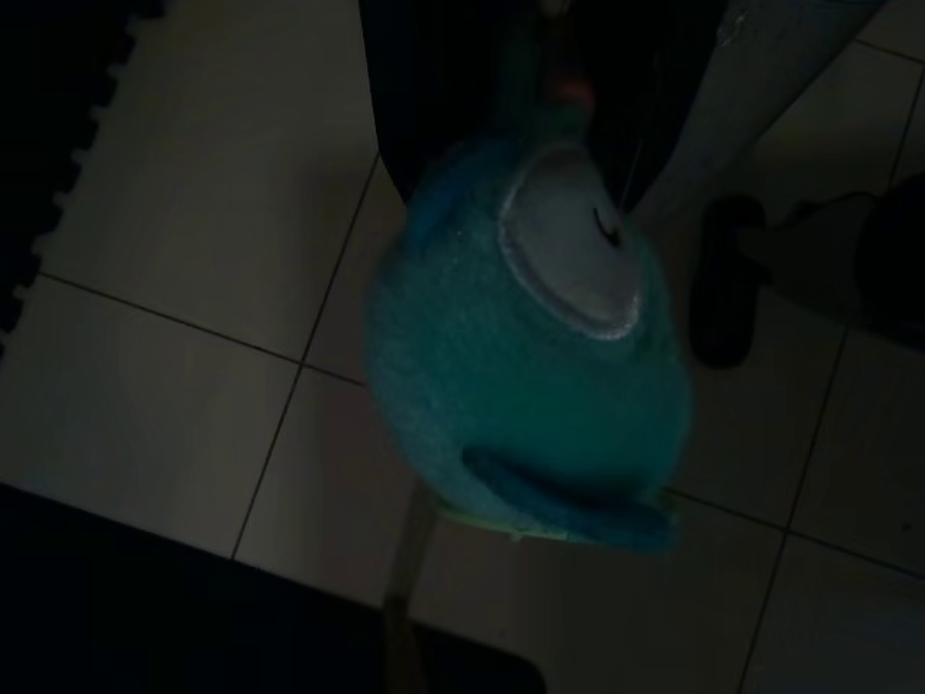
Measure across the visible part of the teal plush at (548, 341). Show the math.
Real size: about 4.2 cm
Edges: (371, 386), (670, 311)
Apparent size = sqrt((670 - 371)^2 + (386 - 311)^2) = 308 px
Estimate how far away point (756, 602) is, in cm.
68.2
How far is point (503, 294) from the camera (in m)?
0.06
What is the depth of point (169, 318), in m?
0.66
